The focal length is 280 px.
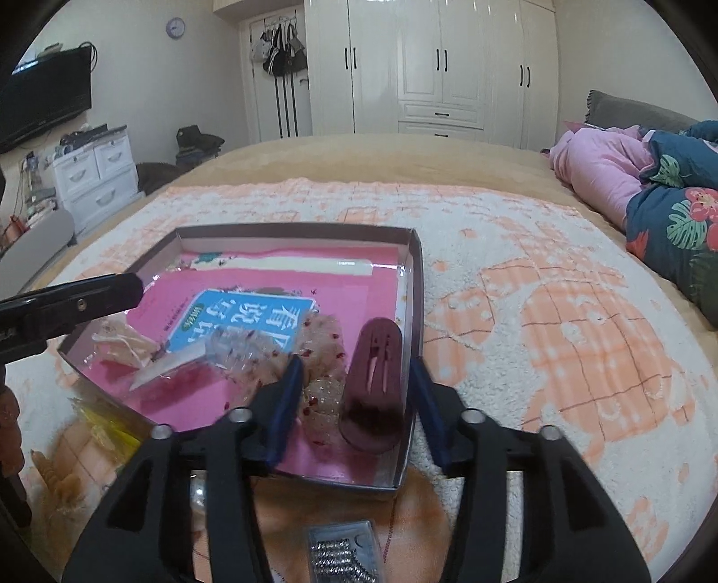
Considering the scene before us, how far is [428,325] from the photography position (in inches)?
8.01

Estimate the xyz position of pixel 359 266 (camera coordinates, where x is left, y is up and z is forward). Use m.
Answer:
(-0.003, 0.028, 0.270)

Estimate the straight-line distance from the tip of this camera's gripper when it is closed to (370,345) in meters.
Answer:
0.02

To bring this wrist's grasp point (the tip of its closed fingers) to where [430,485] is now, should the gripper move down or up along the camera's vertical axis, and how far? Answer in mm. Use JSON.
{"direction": "down", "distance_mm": 61}

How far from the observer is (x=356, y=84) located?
75.47 inches

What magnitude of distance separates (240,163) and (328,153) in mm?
316

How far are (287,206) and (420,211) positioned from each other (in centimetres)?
20.3

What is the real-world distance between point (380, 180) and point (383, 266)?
0.33 meters

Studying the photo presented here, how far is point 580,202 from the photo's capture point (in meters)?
0.52

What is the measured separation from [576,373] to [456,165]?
68.4 cm

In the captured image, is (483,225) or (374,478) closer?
(374,478)

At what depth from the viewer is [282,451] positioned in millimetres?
70

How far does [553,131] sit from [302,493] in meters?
3.01

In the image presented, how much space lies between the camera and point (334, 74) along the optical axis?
1871 mm

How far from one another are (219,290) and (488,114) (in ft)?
8.64

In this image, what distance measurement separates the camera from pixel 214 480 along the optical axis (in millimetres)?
47

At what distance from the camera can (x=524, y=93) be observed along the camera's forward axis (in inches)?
63.98

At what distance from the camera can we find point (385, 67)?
1772 millimetres

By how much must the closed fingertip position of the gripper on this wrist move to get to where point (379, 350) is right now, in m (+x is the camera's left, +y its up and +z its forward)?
(-0.011, 0.008, 0.009)

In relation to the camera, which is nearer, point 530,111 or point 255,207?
point 255,207

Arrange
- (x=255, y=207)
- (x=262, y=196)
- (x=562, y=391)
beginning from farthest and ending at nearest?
(x=262, y=196) → (x=255, y=207) → (x=562, y=391)

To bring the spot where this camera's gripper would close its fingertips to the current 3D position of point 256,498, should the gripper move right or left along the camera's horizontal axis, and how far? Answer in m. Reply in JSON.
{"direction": "left", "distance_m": 0.054}

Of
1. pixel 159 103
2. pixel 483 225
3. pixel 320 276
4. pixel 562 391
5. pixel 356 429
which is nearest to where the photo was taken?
pixel 356 429

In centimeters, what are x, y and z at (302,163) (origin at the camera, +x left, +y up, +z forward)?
(15.2, 37.0, 70.7)

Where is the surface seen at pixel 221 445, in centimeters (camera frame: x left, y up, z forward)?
(3.6, -4.0, 5.9)

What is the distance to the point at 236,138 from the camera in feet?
8.37

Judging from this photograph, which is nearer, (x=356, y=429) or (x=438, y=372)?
(x=356, y=429)
